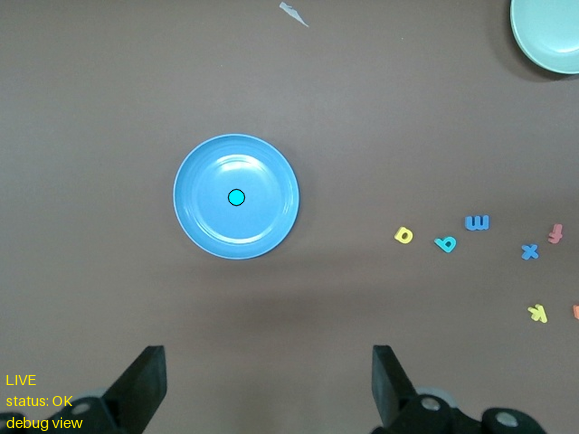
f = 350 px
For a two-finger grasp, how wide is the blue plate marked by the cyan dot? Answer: 19.9 cm
